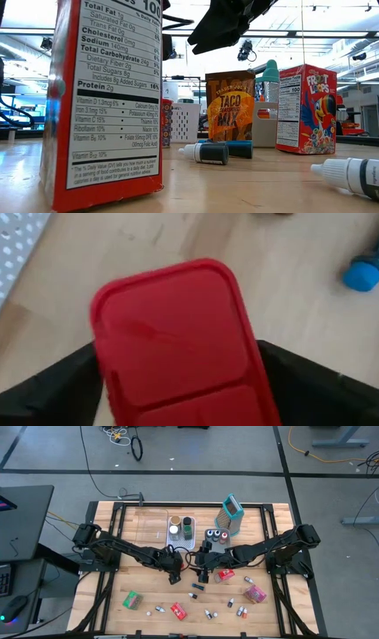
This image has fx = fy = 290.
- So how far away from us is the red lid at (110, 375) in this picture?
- 83mm
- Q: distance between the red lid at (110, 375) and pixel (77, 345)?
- 84mm
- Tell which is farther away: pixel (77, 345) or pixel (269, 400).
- pixel (77, 345)
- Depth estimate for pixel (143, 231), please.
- 168mm
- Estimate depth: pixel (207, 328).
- 86mm
